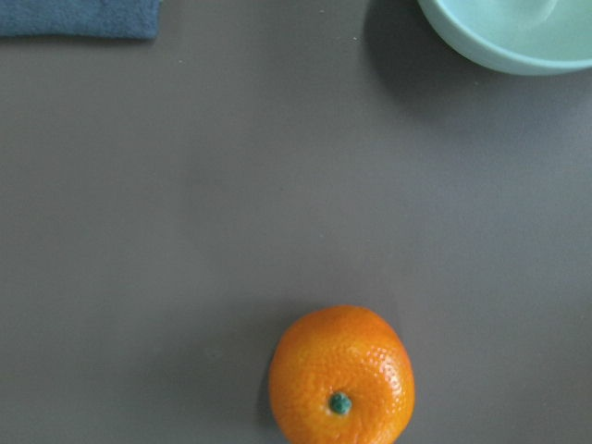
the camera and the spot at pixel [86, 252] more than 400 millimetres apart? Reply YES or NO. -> NO
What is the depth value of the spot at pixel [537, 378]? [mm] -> 236 millimetres
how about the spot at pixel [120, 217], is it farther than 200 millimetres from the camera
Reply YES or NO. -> YES
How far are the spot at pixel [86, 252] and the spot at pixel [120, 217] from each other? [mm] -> 29 millimetres
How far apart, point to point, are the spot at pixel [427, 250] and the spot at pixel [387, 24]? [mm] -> 131 millimetres
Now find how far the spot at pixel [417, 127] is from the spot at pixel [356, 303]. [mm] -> 106 millimetres
